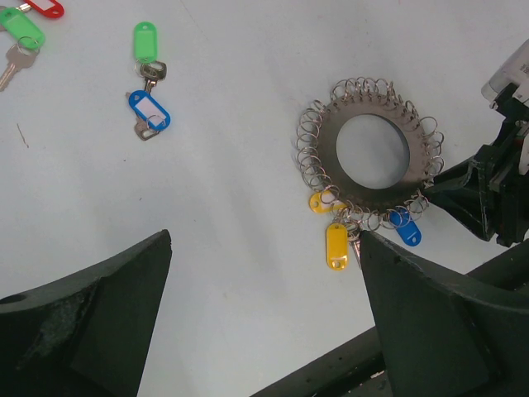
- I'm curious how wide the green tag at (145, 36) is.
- 22 millimetres
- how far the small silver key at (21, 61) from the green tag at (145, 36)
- 120 millimetres
